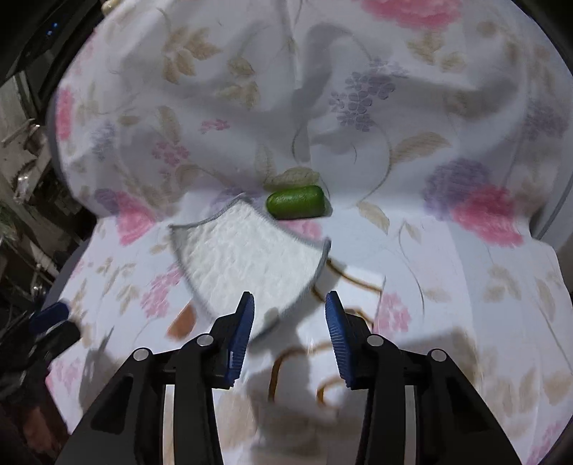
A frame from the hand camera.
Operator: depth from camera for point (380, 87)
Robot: 13.1 cm
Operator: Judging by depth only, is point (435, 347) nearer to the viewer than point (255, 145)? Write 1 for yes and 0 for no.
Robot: 1
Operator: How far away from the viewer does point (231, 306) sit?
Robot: 15.8 cm
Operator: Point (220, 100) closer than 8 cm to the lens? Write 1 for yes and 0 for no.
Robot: 0
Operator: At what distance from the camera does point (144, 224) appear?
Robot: 29.8 cm
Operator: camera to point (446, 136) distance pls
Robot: 14.0 cm
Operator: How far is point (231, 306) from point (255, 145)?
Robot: 14.8 cm
